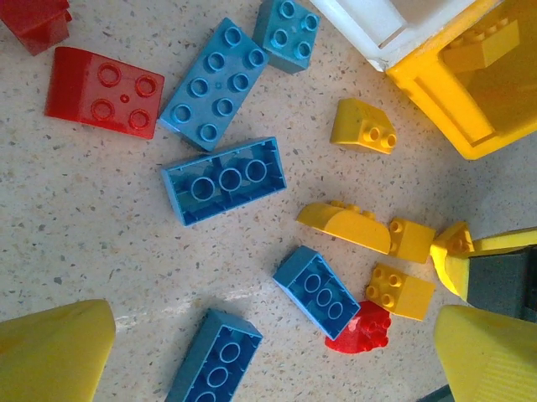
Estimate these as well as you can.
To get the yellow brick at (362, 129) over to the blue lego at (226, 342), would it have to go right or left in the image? left
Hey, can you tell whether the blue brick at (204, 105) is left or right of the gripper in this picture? left
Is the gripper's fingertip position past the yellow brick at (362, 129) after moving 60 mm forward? no
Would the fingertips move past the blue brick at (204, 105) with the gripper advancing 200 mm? yes
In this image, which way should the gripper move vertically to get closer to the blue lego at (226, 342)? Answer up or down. down
